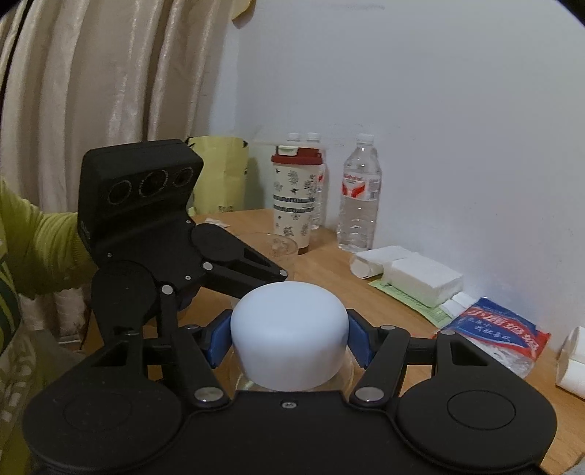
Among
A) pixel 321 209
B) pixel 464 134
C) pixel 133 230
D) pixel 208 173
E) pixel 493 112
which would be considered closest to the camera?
pixel 133 230

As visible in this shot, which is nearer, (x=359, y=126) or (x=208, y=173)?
(x=359, y=126)

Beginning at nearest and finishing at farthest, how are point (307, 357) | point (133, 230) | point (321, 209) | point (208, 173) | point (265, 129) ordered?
point (307, 357) < point (133, 230) < point (321, 209) < point (208, 173) < point (265, 129)

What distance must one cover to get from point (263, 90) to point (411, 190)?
0.699 metres

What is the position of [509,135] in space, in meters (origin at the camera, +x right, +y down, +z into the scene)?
(0.299, -0.163, 0.251)

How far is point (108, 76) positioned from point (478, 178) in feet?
4.366

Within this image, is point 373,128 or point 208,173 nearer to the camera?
point 373,128

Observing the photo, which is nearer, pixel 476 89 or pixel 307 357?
pixel 307 357

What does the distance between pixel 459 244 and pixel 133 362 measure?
0.429m

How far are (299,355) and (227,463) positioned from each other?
0.257ft

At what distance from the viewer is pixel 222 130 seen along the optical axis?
115.0cm

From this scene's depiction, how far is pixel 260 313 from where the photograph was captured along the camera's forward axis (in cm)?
12.5

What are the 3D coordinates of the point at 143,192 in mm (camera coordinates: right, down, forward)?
(-91, -39, 149)

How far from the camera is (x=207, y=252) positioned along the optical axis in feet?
0.639

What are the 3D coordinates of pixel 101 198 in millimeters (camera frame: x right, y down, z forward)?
(-102, -31, 121)

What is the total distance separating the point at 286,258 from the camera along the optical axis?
10.64 inches

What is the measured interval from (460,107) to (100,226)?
0.459 metres

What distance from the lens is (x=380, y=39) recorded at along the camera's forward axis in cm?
39.1

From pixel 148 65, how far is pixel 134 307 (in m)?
1.135

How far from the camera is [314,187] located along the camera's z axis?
17.84 inches

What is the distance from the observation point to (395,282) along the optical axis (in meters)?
0.375

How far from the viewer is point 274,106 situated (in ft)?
2.615

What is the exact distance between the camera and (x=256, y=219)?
2.290 ft
